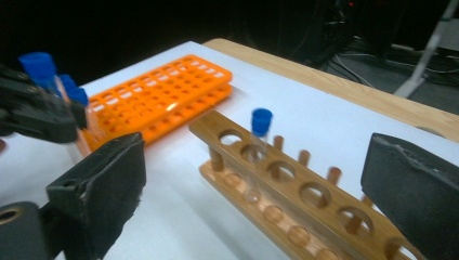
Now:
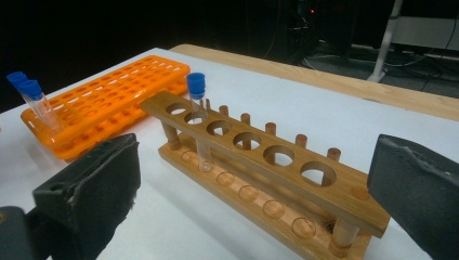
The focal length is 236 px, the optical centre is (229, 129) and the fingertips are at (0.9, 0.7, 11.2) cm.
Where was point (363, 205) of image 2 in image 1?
out of view
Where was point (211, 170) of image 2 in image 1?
[257, 201]
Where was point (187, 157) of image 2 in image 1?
[231, 181]
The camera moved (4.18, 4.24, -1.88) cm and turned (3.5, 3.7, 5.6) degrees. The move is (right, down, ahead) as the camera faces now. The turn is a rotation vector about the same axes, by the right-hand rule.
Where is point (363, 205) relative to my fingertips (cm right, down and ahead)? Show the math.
In image 1: out of view, so can't triangulate
Estimated depth: about 13.5 cm
Right of the camera = (x - centre x) * depth / focal length = (363 - 229) * 13.5 / 236 = 7.7 cm
Down from the camera = (y - centre y) * depth / focal length = (205 - 129) * 13.5 / 236 = 4.3 cm
Offset = (right, down, depth) - fingertips = (7.7, 4.3, 13.5) - (0.9, 0.7, 11.2) = (6.8, 3.6, 2.3) cm
Between the fingers? no
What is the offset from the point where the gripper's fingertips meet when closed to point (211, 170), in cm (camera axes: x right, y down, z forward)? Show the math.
In image 1: (257, 201)
Lens distortion: small
Corrected for the turn = (257, 201) rotated by (-3.5, -3.7, -5.6) degrees = (250, 214)
Disparity in y = 214 - 170 = 44 px
Pixels from centre = 214 - 129 = 85 px
Depth = (focal length * move down - pixels from centre * move ahead) / disparity = (236 * 4.24 - 85 * (-1.88)) / 44 = (1000.64 - (-159.8)) / 44 = 1160.44 / 44 = 26.4 cm
Right of the camera = (x - centre x) * depth / focal length = (211 - 229) * 26.4 / 236 = -2.0 cm
Down from the camera = (y - centre y) * depth / focal length = (170 - 129) * 26.4 / 236 = 4.6 cm
Offset = (right, down, depth) - fingertips = (-2.0, 4.6, 26.4) - (0.9, 0.7, 11.2) = (-2.9, 3.9, 15.2) cm
Between the fingers? no
